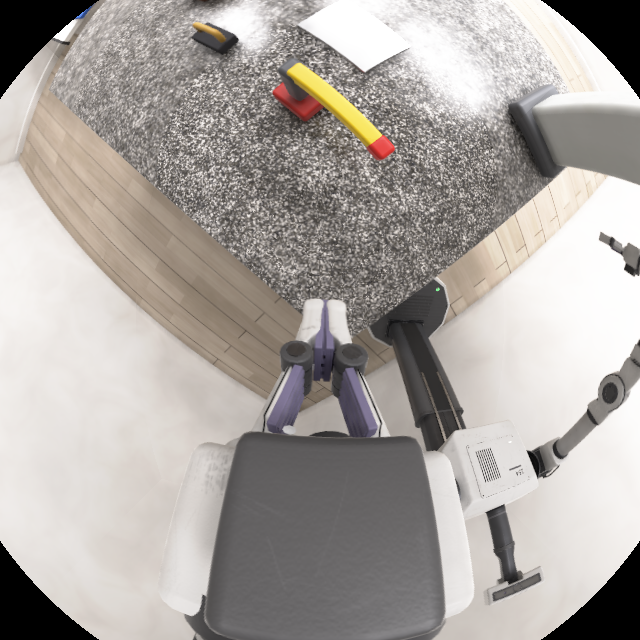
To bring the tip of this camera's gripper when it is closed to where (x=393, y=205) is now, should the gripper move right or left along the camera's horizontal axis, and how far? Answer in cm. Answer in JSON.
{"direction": "right", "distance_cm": 17.3}

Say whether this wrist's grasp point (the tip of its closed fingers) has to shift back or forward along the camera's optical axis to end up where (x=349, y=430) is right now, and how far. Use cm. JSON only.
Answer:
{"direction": "back", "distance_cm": 4.6}

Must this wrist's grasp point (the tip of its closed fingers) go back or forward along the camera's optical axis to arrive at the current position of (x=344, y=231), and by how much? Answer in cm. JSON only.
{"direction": "forward", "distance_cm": 40.1}

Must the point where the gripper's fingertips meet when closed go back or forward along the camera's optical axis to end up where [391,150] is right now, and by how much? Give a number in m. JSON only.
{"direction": "forward", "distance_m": 0.146}

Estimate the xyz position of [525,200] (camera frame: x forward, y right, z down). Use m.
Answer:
(0.429, 0.597, -0.347)

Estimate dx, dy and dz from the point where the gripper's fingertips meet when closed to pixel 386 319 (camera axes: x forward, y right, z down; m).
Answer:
(1.249, 0.402, -0.008)

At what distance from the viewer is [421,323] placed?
137.1cm

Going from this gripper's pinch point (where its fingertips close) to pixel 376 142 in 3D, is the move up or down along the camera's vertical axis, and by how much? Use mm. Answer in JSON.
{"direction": "up", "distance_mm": 274}

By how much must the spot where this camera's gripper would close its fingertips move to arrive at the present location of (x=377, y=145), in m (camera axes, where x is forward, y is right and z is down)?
(0.143, 0.085, -0.269)

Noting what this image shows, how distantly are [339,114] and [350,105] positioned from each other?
0.023 m

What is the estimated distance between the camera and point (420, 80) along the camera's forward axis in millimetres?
301

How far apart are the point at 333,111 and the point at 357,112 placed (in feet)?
0.119

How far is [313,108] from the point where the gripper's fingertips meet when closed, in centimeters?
47.8

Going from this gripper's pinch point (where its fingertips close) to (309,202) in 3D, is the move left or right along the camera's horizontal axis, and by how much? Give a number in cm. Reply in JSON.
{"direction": "left", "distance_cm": 2.7}

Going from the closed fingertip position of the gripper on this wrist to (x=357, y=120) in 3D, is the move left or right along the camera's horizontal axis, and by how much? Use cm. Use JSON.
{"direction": "right", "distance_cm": 5.4}

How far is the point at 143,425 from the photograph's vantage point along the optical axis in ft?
3.916

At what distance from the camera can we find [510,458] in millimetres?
441

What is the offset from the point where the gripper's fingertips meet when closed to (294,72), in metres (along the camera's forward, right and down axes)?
(0.073, -0.041, -0.378)

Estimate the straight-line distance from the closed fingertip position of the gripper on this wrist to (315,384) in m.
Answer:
2.062

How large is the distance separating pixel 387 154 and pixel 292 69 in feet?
0.682
